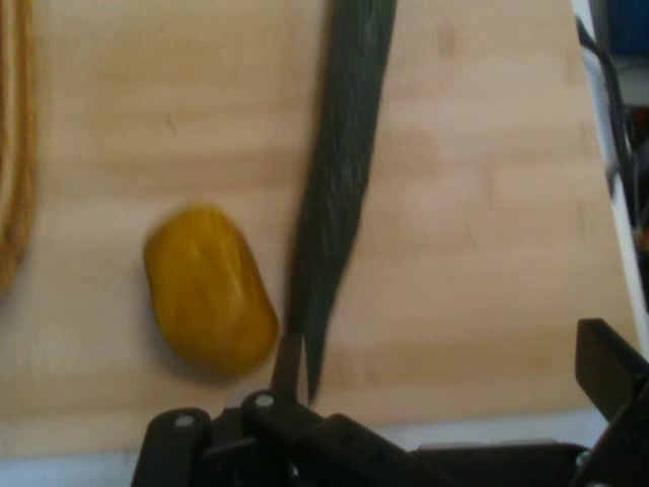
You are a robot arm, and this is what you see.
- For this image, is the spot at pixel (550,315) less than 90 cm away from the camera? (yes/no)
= Yes
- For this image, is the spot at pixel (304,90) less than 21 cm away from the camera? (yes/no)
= No
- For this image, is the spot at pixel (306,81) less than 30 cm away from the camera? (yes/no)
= No
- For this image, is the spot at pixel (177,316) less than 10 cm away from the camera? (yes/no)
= No
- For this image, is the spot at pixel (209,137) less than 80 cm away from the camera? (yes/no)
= Yes
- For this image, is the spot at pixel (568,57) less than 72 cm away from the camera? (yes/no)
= Yes
